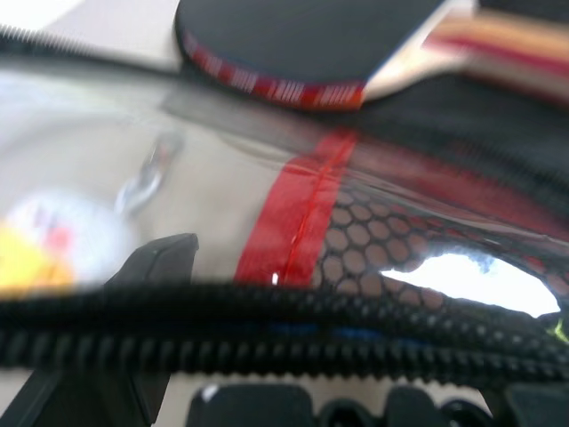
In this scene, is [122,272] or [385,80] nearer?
[122,272]

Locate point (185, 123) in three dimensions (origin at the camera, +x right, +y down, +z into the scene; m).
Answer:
(-0.054, -0.050, 0.189)

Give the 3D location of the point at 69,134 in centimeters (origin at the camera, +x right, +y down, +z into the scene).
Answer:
(-11.5, -4.4, 18.6)

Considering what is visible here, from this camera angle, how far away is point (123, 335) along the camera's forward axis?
70 millimetres

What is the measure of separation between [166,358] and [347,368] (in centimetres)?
4.2

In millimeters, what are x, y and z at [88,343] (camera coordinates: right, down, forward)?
(-37, 24, 65)

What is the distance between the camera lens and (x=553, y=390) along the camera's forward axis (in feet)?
0.187

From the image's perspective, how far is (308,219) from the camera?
146 mm

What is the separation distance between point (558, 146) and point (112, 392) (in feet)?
0.646

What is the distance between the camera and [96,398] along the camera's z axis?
0.064m

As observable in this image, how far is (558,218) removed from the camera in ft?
0.463

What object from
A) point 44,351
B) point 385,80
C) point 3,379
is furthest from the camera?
point 385,80

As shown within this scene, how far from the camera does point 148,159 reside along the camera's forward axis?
0.171 meters

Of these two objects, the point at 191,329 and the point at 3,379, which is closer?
the point at 191,329

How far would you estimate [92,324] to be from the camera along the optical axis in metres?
0.069

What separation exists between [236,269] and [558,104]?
17.5cm

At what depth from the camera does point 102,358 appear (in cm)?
6.6

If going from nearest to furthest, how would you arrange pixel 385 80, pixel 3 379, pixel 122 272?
1. pixel 122 272
2. pixel 3 379
3. pixel 385 80

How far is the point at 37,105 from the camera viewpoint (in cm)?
20.2

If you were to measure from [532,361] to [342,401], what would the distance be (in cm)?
4.9

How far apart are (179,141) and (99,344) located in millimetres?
131

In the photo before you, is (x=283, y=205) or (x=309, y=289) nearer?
(x=309, y=289)

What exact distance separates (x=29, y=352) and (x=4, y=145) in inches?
6.54
